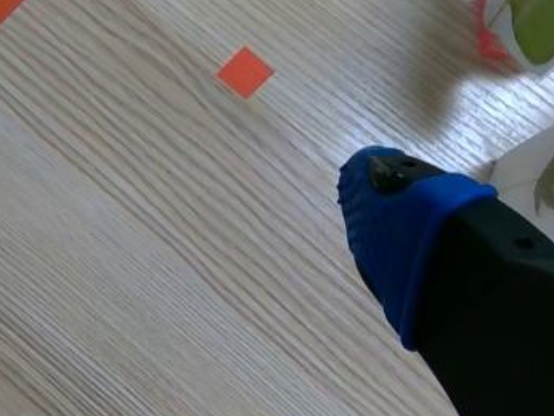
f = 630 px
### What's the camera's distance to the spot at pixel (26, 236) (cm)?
28.0 cm

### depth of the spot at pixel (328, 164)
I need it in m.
0.305 m

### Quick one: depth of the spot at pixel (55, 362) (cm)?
27.5 cm

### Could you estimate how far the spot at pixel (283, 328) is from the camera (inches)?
11.5 in

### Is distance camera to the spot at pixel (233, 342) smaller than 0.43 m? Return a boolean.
True

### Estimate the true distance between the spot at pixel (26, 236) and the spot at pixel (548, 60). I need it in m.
0.236 m

